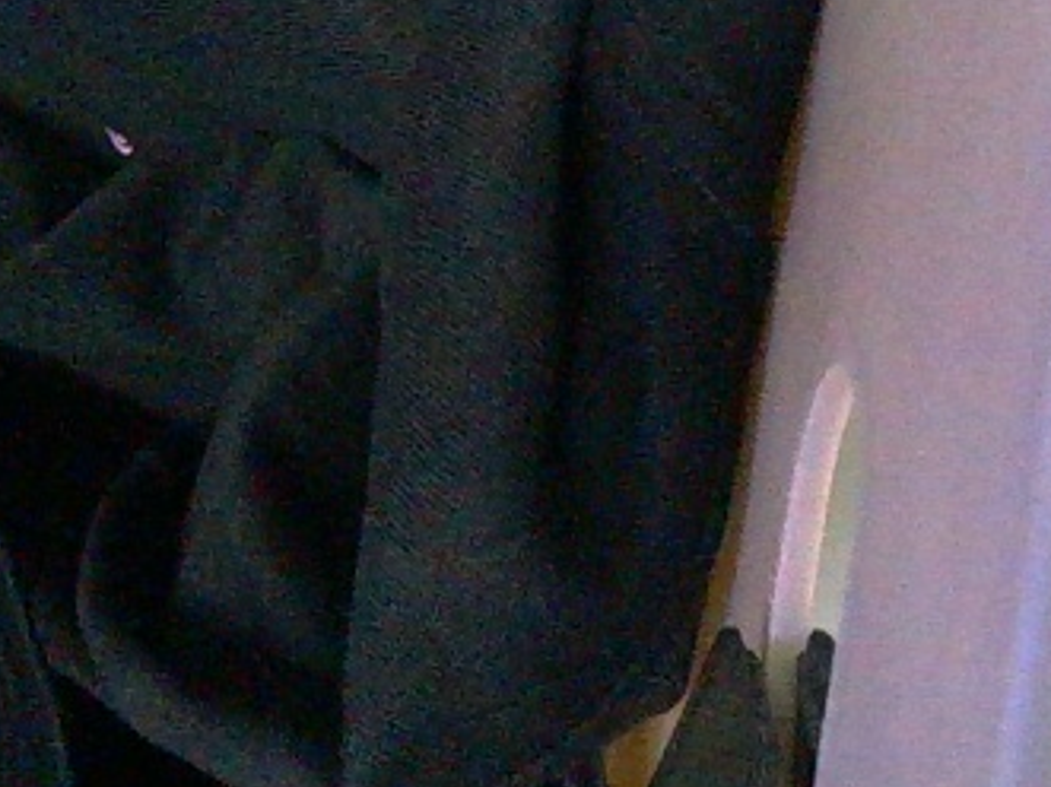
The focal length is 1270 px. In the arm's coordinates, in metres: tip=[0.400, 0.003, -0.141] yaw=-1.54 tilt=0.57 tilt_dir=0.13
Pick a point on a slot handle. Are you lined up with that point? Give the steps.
Slot handle: pixel (811, 499)
Going straight down, the gripper lands at: (730, 627)
Offset right in the image ≈ 0.005 m
Offset up in the image ≈ 0.014 m
Image right, in the arm's axes = (cos(yaw), sin(yaw)) = (cos(-1.54), sin(-1.54)) = (0.031, -1.000)
Image up, in the arm's axes = (-sin(yaw), cos(yaw)) = (1.000, 0.031)
Move = offset right × image right + offset up × image up = 0.005 × (0.031, -1.000) + 0.014 × (1.000, 0.031) = (0.014, -0.005) m
New position = tip + move = (0.400, 0.003) + (0.014, -0.005) = (0.414, -0.002) m
Length of the move = √(0.014² + (-0.005)²) = 0.015 m
Lined up (within 0.02 m)? 0.015 < 0.02, so yes
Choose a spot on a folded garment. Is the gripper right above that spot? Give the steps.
Folded garment: pixel (100, 242)
Going straight down, the gripper lands at: (730, 627)
Offset right in the image ≈ -0.106 m
Offset up in the image ≈ 0.049 m
Image right, in the arm's axes = (cos(yaw), sin(yaw)) = (cos(-1.54), sin(-1.54)) = (0.031, -1.000)
Image up, in the arm's axes = (-sin(yaw), cos(yaw)) = (1.000, 0.031)
Move = offset right × image right + offset up × image up = -0.106 × (0.031, -1.000) + 0.049 × (1.000, 0.031) = (0.046, 0.108) m
New position = tip + move = (0.400, 0.003) + (0.046, 0.108) = (0.446, 0.111) m
Length of the move = √(0.046² + 0.108²) = 0.117 m
Lined up (within 0.02 m)? 0.117 ≥ 0.02, so no
